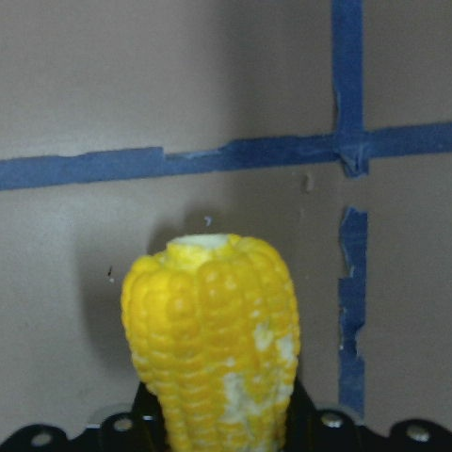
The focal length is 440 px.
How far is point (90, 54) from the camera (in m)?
0.148
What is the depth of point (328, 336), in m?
0.175
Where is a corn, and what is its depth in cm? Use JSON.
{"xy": [211, 313], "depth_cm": 11.9}
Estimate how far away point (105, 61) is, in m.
0.149
